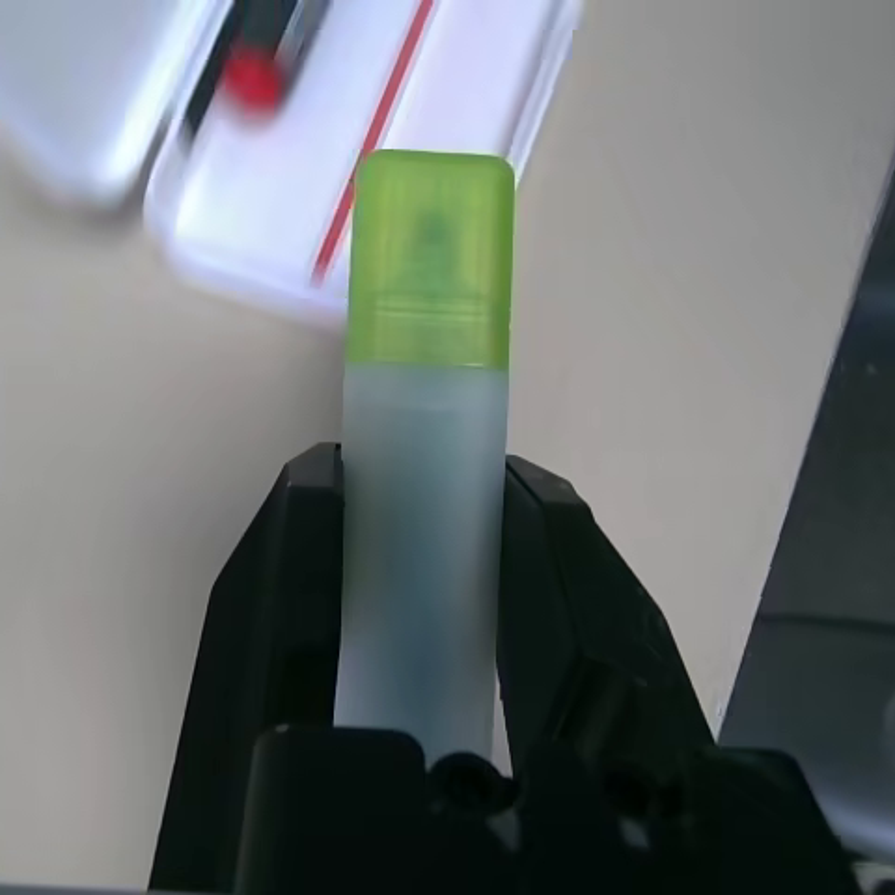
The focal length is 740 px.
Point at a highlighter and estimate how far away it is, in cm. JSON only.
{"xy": [429, 467], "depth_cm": 10.7}
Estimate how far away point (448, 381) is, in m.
0.107
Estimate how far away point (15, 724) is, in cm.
17.3
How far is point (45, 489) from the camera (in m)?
0.185
